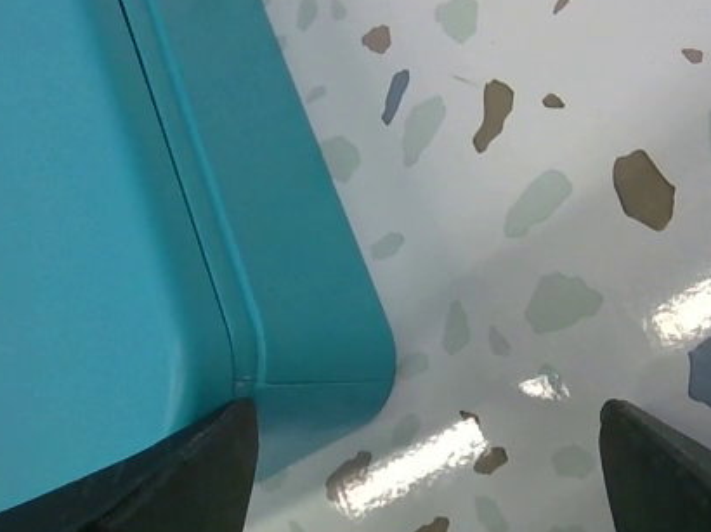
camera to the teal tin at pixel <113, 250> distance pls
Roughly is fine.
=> The depth is 15 centimeters.
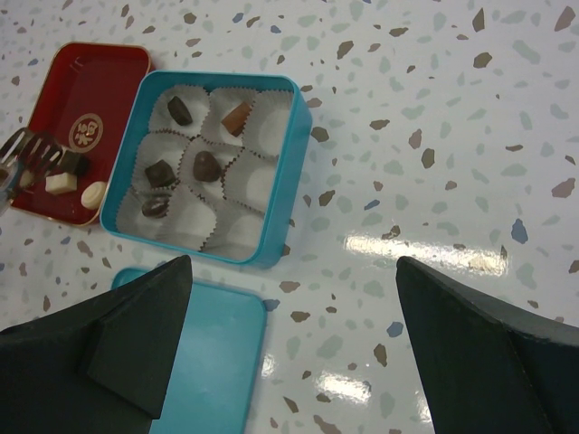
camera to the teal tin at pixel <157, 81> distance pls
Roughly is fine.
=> The depth is 39 centimeters.
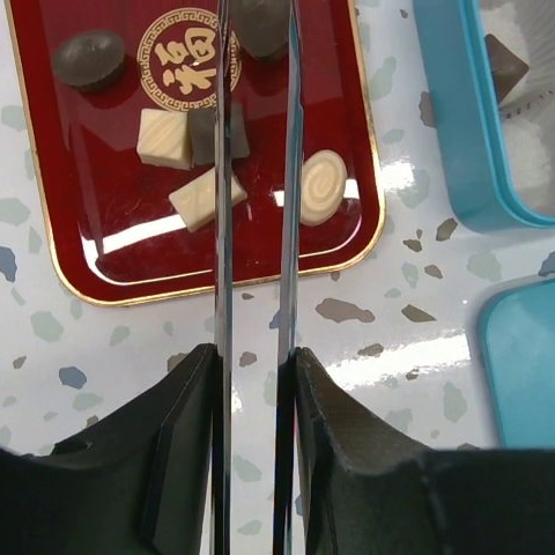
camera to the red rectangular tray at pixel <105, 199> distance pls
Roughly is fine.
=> The depth is 24 centimeters.
